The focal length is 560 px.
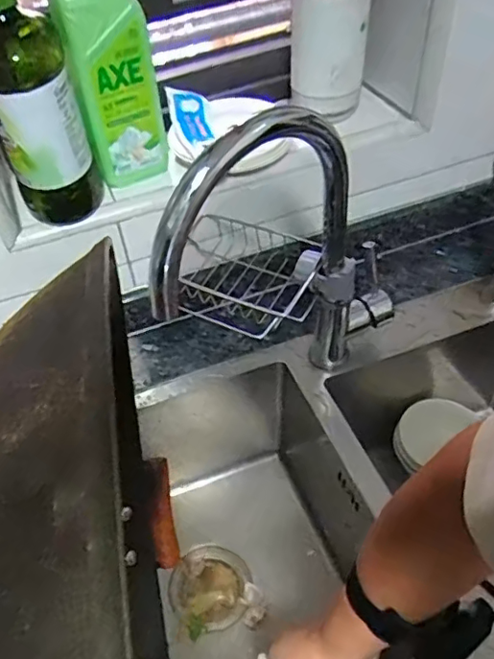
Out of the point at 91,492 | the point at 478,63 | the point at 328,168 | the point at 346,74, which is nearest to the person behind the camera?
the point at 91,492

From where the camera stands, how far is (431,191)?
0.840 m

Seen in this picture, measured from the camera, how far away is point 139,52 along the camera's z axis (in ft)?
1.973

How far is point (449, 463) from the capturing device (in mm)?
389

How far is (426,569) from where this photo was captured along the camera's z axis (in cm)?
41.6

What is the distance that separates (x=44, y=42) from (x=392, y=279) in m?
0.540

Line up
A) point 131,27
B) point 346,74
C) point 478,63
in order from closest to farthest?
point 131,27 < point 346,74 < point 478,63

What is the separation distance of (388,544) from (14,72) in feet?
1.810

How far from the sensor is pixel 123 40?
587 mm

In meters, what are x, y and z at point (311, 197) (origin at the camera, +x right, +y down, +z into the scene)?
(0.084, -0.174, 0.759)

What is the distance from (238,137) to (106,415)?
394 mm

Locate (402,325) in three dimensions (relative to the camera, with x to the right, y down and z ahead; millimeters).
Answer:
(205, -4, 762)

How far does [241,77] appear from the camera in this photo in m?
0.872

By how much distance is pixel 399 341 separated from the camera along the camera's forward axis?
752 millimetres

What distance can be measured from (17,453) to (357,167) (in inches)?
30.60

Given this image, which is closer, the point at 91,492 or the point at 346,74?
the point at 91,492

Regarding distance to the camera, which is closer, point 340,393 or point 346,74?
point 346,74

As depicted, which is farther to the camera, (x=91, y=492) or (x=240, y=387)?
(x=240, y=387)

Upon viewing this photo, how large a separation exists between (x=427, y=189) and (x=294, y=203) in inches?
8.17

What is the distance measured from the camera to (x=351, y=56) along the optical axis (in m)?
0.691

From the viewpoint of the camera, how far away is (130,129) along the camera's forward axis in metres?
0.652

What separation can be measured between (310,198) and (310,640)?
0.521 m

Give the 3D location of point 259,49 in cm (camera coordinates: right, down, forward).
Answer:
(1.6, -39.2, 80.5)
